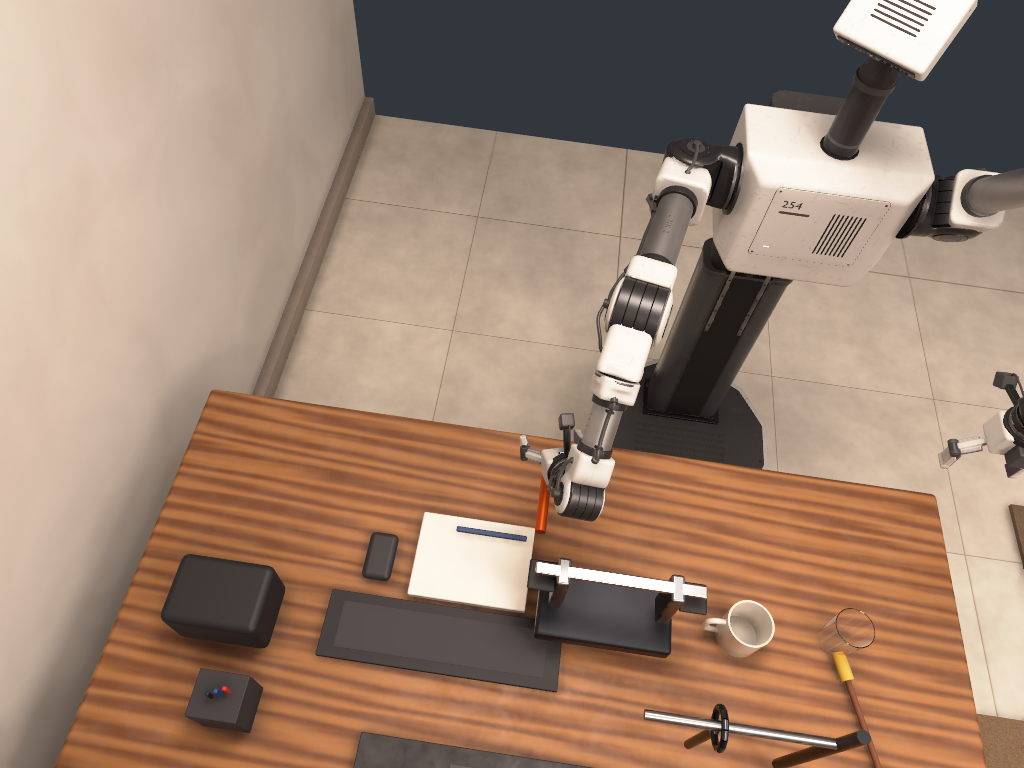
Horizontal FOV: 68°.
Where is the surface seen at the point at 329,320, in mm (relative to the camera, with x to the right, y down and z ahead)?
(-682, -237, 2814)

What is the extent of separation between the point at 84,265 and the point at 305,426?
1.812 ft

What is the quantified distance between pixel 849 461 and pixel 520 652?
1.651m

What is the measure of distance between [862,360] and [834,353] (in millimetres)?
106

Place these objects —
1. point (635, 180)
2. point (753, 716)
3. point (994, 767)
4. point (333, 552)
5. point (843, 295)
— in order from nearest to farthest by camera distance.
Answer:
point (753, 716)
point (333, 552)
point (994, 767)
point (843, 295)
point (635, 180)

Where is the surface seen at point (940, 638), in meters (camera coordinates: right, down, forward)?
(0.880, 0.522, 1.546)

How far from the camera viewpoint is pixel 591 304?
2928mm

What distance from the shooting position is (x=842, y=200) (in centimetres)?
133.6

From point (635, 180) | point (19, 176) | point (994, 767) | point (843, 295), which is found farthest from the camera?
point (635, 180)

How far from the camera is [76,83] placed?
1401mm

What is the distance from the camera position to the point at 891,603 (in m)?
1.580

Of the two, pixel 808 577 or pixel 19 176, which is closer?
pixel 19 176

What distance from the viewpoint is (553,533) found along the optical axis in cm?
162.0

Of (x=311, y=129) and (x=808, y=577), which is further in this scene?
(x=311, y=129)

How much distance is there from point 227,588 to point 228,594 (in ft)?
0.039

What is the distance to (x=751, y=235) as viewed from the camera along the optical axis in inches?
56.52

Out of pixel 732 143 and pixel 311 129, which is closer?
pixel 732 143

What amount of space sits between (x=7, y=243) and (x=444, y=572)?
988 millimetres

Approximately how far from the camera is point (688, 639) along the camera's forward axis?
4.971 ft

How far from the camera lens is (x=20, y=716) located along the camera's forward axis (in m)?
1.509

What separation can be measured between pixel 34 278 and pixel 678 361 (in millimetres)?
1548

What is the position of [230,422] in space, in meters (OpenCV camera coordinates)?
(-0.642, 0.088, 1.718)

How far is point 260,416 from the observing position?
1.731 m
